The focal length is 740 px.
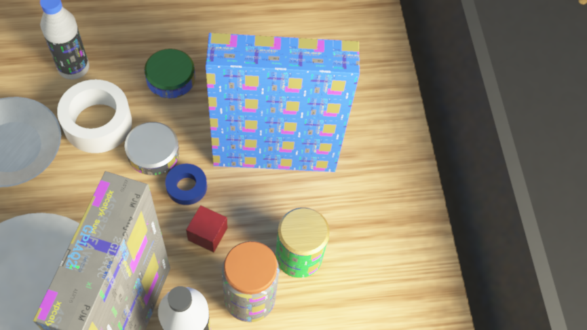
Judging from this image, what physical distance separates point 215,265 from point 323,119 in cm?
28.2

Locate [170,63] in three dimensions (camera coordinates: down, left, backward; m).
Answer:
(-0.173, 0.209, -1.263)

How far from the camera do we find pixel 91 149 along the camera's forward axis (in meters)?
1.206

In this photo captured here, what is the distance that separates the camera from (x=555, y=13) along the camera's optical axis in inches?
98.52

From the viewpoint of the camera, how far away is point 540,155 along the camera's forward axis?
2.245m

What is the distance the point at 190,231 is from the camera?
1.115m

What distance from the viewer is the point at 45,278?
3.646ft

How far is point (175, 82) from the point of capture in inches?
49.07

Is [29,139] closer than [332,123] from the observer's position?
No

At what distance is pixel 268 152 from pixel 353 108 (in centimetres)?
19.9

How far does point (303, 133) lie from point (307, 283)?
231mm

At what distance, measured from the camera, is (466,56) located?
1.168 meters

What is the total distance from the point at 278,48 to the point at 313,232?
266 millimetres

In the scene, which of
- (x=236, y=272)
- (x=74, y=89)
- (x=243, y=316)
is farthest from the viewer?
(x=74, y=89)

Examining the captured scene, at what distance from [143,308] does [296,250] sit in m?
0.228

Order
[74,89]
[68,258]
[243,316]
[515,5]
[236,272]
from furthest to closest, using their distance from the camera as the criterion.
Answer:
[515,5] → [74,89] → [243,316] → [236,272] → [68,258]

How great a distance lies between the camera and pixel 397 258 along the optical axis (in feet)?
3.820

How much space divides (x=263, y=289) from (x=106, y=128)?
1.305 ft

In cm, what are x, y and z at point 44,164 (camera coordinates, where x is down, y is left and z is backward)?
(-0.2, 39.6, -118.0)

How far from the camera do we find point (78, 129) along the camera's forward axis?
1.180 m

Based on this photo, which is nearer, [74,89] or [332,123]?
[332,123]

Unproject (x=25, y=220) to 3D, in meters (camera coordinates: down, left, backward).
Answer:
(0.085, 0.411, -1.137)

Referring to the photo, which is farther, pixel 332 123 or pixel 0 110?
pixel 0 110
